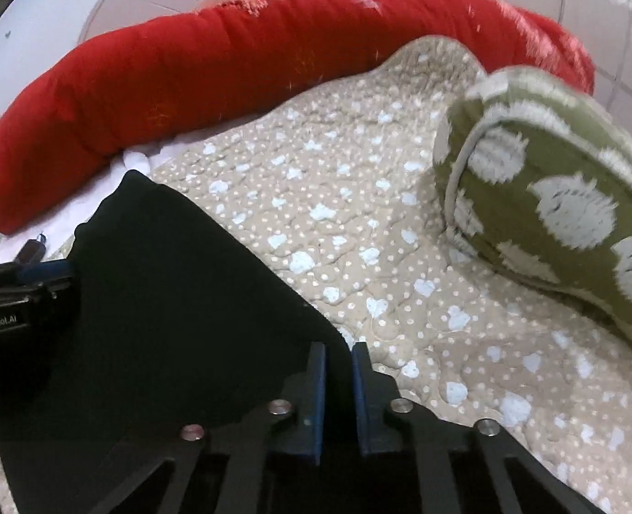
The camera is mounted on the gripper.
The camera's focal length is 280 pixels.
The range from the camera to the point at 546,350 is 4 inches.
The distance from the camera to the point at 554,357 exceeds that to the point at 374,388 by 1 inch.
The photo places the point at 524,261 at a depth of 4 inches.
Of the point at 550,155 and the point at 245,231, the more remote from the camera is the point at 245,231.
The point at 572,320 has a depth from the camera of 5 inches.
